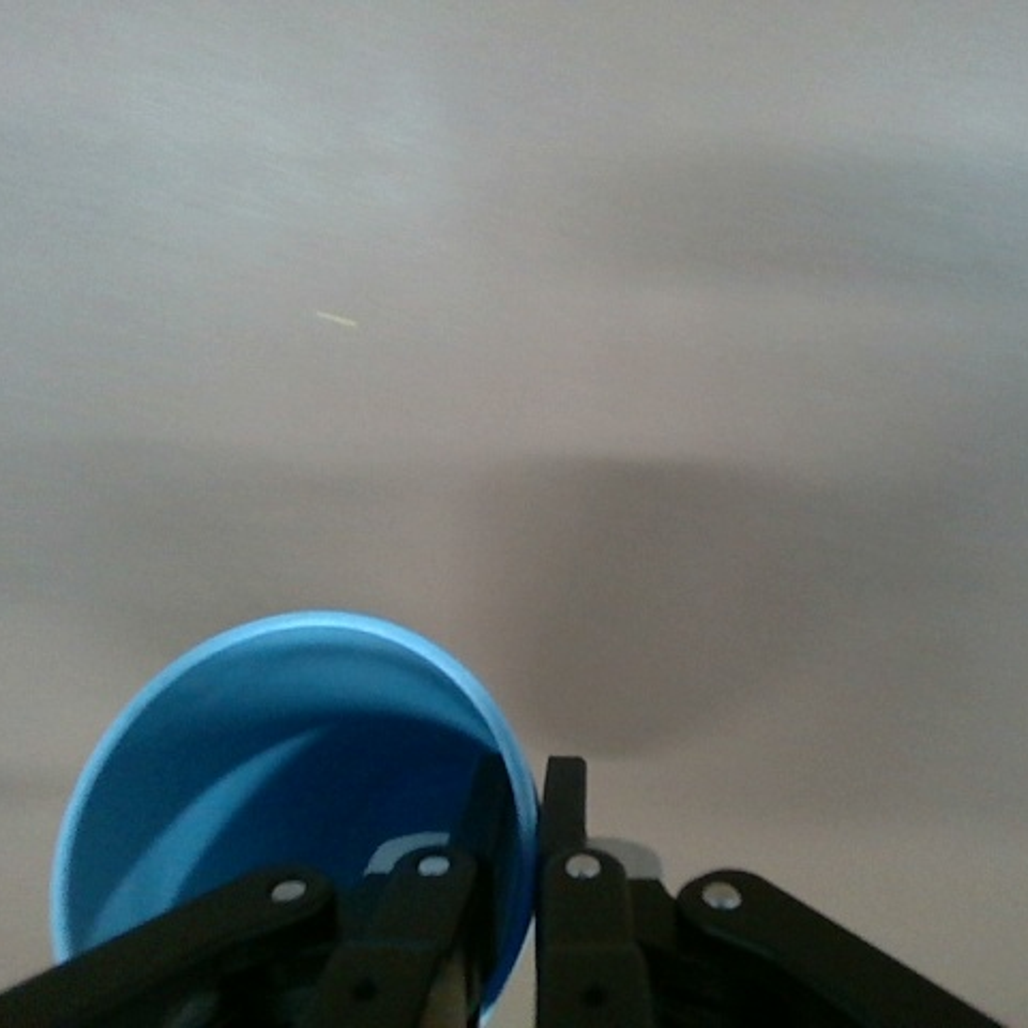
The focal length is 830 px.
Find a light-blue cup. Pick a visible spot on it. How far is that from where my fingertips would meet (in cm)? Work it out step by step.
Where the fingertips would meet: pixel (528, 837), depth ≈ 16.4 cm
Light-blue cup: pixel (285, 804), depth ≈ 18.8 cm
Ahead = object depth − fingertip depth = 18.8 − 16.4 = 2.4 cm
Right of the fingertips ≈ -5.7 cm
Down from the fingertips ≈ 0.2 cm
Total distance = √(ahead² + right² + down²) = √(2.4² + (-5.7)² + 0.2²) = 6.2 cm
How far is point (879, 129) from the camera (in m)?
0.238
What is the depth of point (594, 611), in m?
0.295
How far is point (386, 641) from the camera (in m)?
0.148
